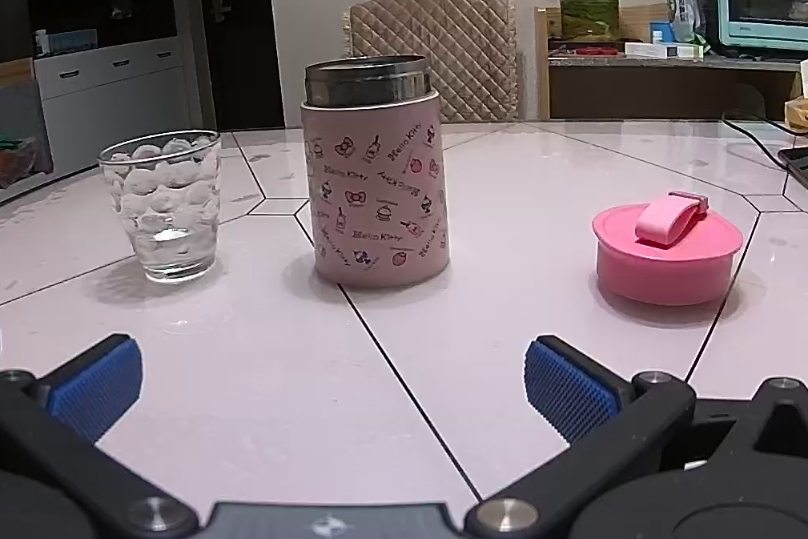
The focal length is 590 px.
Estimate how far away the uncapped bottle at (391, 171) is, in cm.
35.3
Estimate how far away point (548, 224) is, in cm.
42.5
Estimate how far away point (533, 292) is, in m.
0.32
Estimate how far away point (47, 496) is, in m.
0.05
